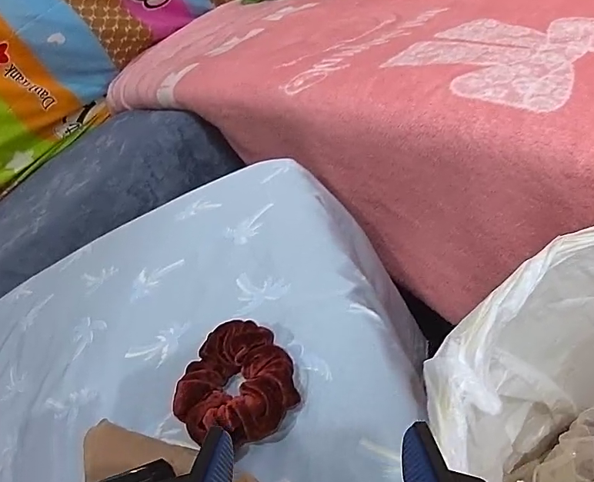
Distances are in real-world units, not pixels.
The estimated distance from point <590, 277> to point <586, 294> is 0.5in.
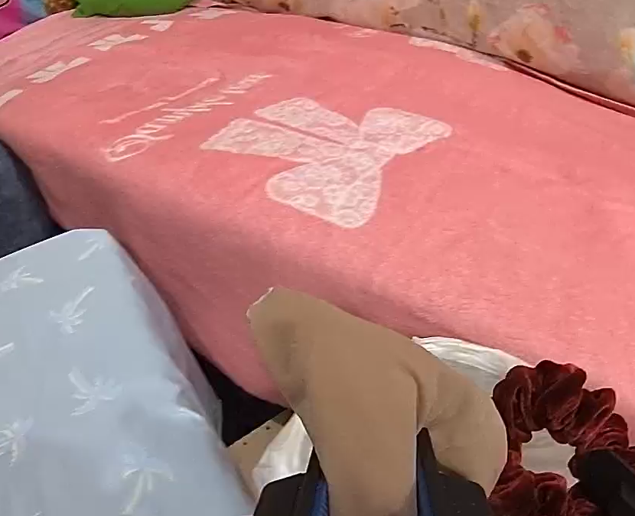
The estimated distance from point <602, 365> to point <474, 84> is 21.4in.
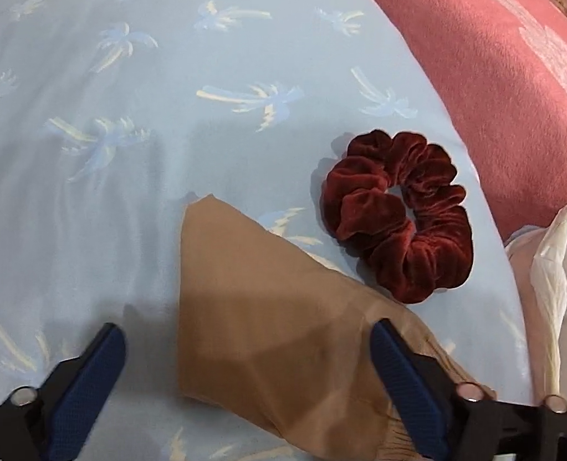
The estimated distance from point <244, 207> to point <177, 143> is 1.8in.
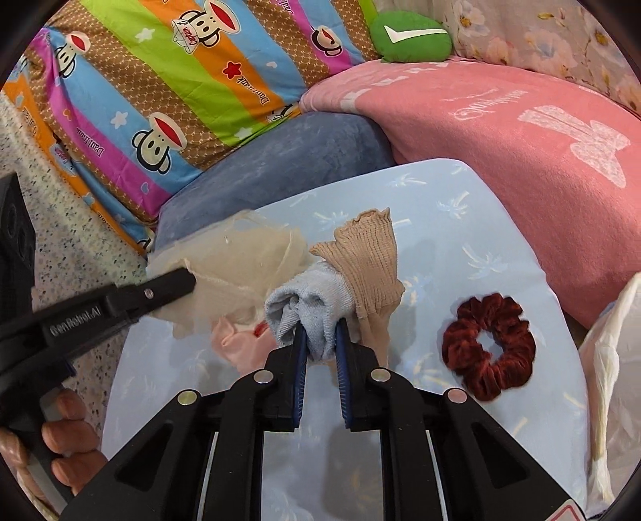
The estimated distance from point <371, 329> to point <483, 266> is 6.3in.
